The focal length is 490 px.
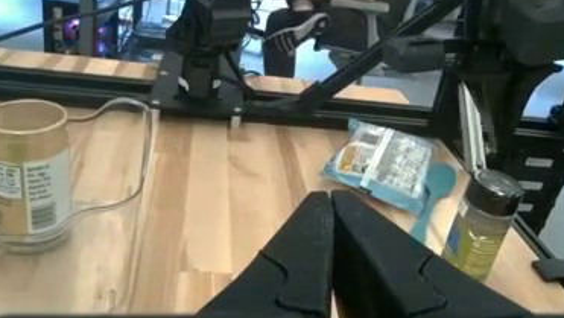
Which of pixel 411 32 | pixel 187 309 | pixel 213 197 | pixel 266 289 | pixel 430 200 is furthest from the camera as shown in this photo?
pixel 411 32

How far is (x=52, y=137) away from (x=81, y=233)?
10.8 centimetres

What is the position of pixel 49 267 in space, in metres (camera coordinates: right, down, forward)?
(-0.187, 0.086, 0.405)

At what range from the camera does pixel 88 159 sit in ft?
1.800

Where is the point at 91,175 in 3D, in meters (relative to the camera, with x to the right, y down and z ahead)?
(-0.200, 0.017, 0.524)

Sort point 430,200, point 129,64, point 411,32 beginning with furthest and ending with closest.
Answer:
1. point 129,64
2. point 411,32
3. point 430,200

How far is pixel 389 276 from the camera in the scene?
69 millimetres

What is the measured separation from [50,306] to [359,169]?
0.332 metres

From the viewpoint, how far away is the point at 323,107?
727 millimetres

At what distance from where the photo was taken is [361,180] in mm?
550

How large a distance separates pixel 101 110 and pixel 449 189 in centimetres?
45.4

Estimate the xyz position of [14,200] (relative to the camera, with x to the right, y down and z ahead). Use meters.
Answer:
(-0.205, 0.031, 0.381)

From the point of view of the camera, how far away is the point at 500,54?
0.360 metres

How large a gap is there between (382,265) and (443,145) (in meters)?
0.680

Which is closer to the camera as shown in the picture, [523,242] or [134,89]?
[523,242]

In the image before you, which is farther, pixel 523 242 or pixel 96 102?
pixel 96 102

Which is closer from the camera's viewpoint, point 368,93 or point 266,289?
point 266,289

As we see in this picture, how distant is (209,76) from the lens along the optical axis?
658 mm

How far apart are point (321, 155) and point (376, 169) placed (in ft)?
0.323

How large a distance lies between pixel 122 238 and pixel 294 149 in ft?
0.861

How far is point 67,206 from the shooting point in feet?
1.367

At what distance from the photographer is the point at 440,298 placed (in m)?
0.062

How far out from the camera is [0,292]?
1.235ft
